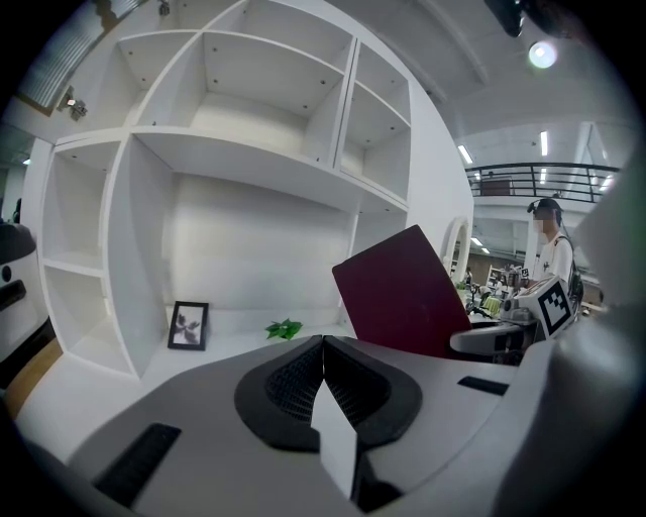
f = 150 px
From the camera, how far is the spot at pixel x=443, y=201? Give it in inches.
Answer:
approx. 38.8 in
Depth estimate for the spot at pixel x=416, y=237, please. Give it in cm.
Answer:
approx. 20.1 cm
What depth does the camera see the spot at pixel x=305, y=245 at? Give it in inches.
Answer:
approx. 23.0 in
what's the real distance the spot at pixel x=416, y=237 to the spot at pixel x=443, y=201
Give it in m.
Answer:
approx. 1.219 m
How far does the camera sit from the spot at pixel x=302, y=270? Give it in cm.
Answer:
approx. 59.7 cm
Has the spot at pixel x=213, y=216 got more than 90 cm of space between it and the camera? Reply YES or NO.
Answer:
NO
